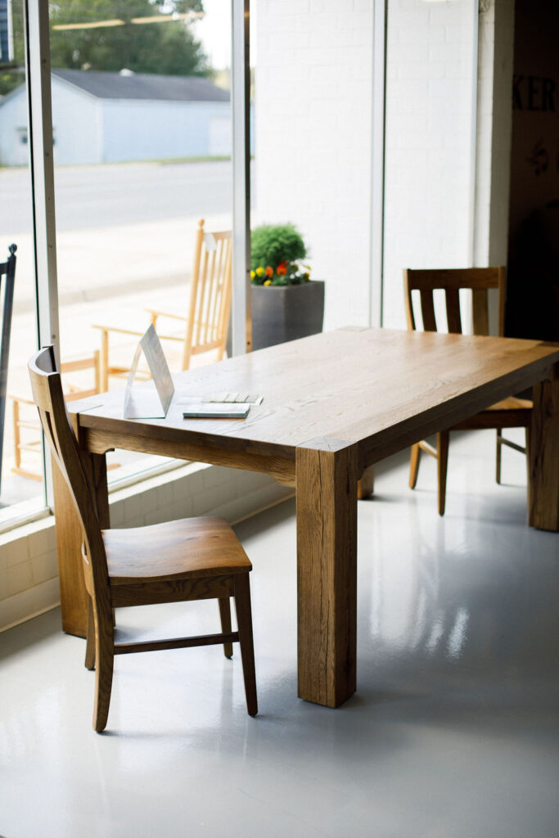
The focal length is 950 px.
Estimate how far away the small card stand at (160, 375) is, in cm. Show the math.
Edge pixels: (151, 323), (135, 419)
True size ~ 27.9 cm
Size in pixels = sqrt((151 - 135)**2 + (419 - 323)**2) = 97 px
Depth = focal length * true size / size in pixels = 950 * 27.9 / 97 = 273.2 cm
